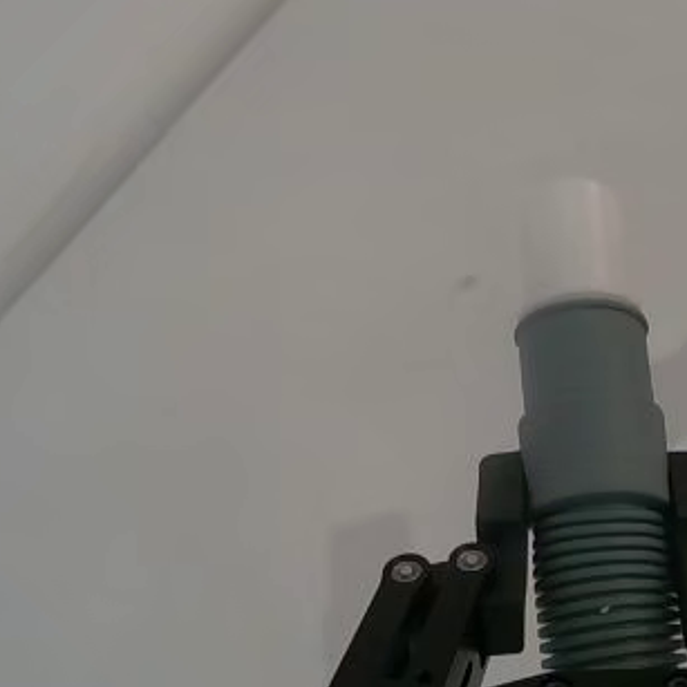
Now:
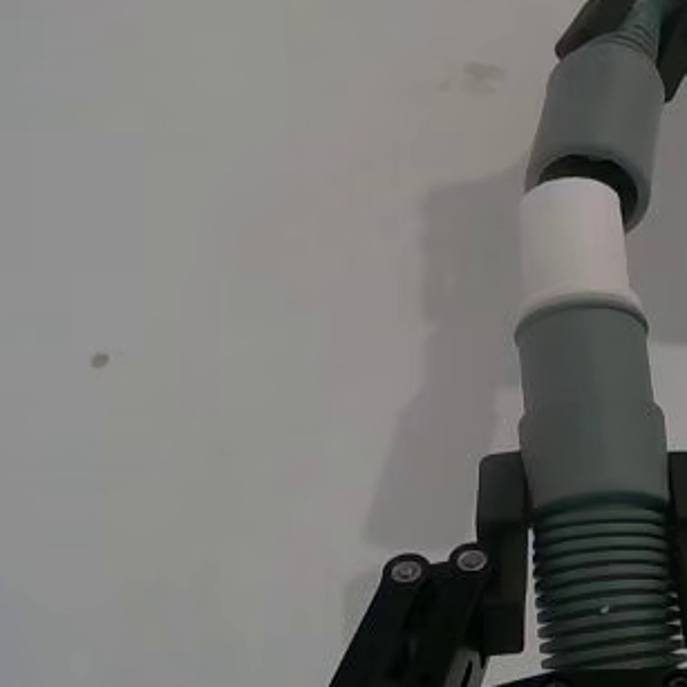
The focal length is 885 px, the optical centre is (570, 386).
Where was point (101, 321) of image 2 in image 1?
[481, 262]
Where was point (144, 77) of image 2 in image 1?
[574, 55]
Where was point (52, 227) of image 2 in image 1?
[462, 170]
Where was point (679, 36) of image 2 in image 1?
moved
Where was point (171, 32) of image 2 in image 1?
[608, 20]
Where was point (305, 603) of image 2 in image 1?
hidden
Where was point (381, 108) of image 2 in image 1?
out of view
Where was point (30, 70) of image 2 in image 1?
[480, 32]
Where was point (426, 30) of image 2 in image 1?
out of view
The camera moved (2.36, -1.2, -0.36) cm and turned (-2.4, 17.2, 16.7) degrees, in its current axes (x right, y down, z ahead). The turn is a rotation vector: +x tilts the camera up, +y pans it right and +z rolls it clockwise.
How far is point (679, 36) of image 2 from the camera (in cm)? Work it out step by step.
Same point in image 1: it moved, so can't triangulate
Depth ≈ 22.9 cm
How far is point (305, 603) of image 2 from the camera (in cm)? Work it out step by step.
Same point in image 1: hidden, so can't triangulate
Depth ≈ 27.5 cm
